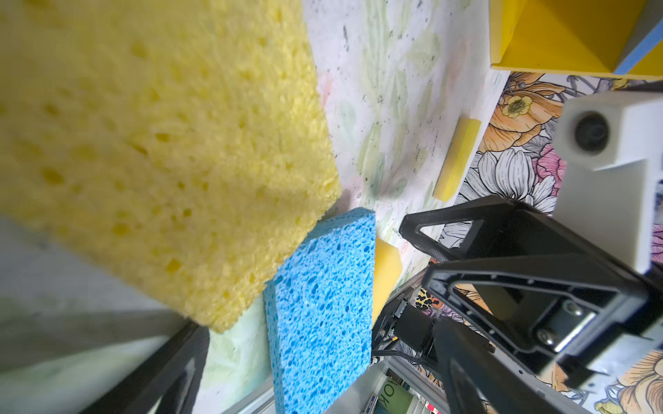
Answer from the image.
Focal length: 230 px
Can you tell how far the yellow sponge seen at x=161, y=143 is from the camera?
~50 millimeters
If I'm looking through this camera, how far away is the blue sponge seen at x=323, y=304?
~131 millimeters
How long would a straight line from the blue sponge seen at x=323, y=304 to the yellow sponge seen at x=161, y=143 be?
~111 millimeters
Give the depth of pixel x=455, y=134 relative to the camera.
~333 millimeters
